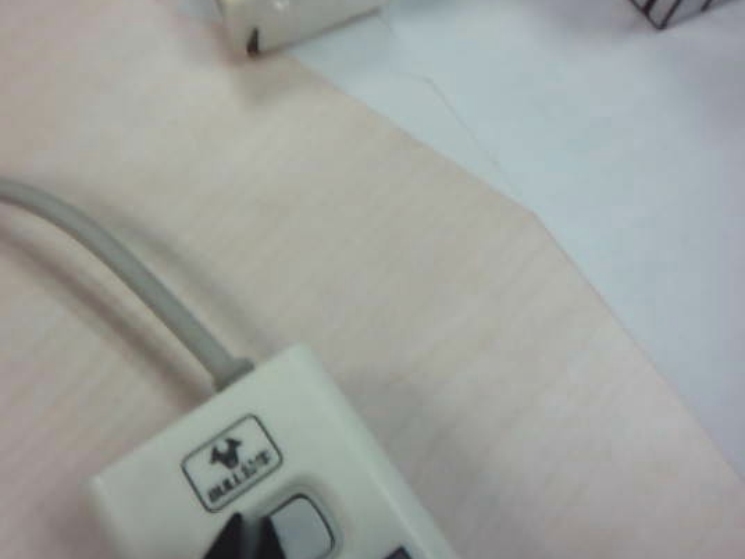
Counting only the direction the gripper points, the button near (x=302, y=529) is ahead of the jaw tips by 2.0cm.
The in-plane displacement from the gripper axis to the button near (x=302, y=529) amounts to 0.7cm right and 2.5cm down.
